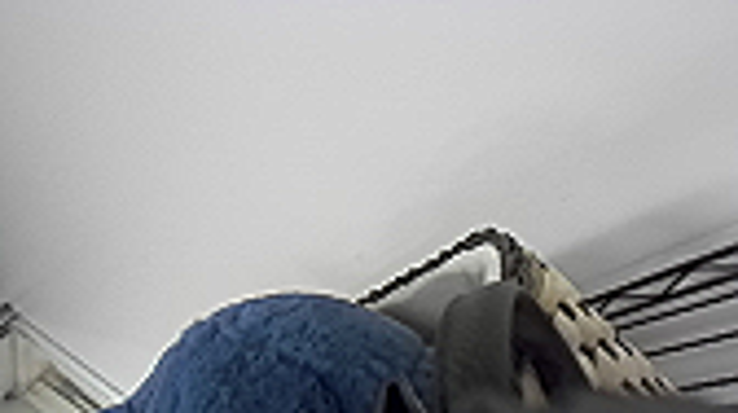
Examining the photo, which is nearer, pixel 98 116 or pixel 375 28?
pixel 375 28

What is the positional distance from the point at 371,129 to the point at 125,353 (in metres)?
1.046

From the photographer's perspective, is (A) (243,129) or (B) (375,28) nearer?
(B) (375,28)

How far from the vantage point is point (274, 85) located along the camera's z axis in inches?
14.67

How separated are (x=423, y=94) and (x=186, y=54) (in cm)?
25.0

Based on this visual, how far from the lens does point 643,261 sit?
13.26 inches

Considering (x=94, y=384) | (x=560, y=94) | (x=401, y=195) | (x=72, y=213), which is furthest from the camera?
(x=94, y=384)

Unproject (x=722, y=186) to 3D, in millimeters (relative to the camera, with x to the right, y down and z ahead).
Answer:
(267, -17, 279)

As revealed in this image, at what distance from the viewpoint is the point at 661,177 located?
0.292 meters

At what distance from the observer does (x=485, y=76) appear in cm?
29.6

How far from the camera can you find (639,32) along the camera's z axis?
244 millimetres

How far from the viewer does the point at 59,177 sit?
0.646 meters

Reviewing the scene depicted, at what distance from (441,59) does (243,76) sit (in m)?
0.197

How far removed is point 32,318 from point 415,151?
1.411 meters

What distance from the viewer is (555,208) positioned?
1.121ft

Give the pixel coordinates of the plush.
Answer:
[274,358]

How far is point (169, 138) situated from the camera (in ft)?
1.583

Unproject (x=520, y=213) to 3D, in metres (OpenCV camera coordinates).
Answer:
(0.152, 0.003, 0.358)
